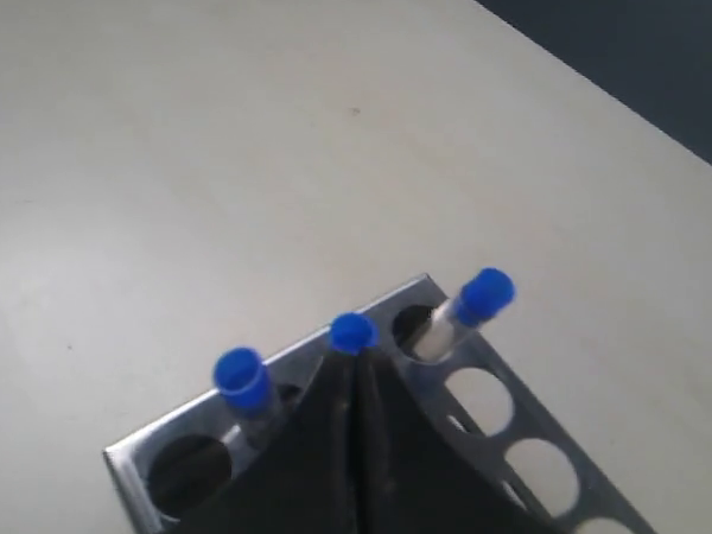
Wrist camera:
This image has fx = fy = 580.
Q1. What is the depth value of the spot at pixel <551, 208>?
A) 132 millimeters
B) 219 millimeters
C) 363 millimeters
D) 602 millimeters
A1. C

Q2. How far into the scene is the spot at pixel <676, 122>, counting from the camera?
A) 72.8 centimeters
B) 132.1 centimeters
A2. A

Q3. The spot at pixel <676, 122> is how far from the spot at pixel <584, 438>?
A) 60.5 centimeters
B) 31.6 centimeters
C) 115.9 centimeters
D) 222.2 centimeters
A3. A

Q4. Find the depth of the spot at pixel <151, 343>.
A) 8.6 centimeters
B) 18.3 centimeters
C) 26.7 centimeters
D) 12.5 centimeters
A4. C

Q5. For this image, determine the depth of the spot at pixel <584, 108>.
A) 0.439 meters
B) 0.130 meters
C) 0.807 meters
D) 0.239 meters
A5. A

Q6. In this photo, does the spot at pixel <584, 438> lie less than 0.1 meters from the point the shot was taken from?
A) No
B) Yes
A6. A

